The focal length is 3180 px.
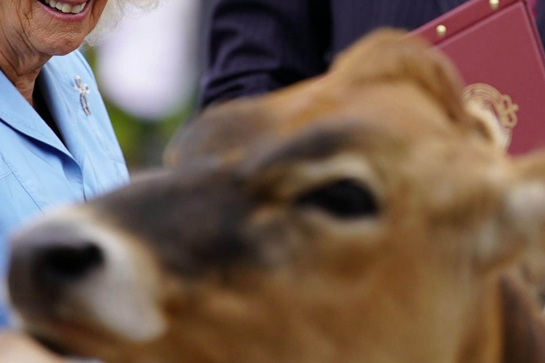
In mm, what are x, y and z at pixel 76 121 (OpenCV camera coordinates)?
(-419, -129, 6785)

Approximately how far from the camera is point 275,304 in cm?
404

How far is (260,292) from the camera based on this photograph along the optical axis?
13.2ft

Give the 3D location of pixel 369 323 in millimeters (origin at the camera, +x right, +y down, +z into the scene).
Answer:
(126, 184, 4132)

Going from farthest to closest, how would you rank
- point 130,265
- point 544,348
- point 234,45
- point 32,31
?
point 234,45
point 32,31
point 544,348
point 130,265

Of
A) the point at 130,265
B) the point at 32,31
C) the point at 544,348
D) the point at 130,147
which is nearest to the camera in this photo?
the point at 130,265

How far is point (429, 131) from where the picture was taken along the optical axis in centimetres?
439

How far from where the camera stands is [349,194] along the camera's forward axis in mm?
4156

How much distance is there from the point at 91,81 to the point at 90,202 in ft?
10.4

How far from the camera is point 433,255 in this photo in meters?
4.29

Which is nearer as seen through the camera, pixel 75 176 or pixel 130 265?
pixel 130 265

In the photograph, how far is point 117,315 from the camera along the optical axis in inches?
150

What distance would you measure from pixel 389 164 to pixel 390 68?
0.34 meters

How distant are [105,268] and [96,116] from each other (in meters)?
3.29

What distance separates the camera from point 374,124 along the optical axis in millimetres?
4241

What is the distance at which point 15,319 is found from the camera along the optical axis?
394 cm

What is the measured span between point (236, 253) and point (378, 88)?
53cm

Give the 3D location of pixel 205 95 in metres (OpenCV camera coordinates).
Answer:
(-0.16, -0.21, 7.61)

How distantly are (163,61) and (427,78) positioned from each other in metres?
14.8

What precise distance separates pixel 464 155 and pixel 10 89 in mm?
1925

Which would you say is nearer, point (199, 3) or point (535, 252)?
point (535, 252)

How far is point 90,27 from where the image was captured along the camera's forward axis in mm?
6486

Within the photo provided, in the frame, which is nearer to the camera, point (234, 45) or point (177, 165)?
point (177, 165)
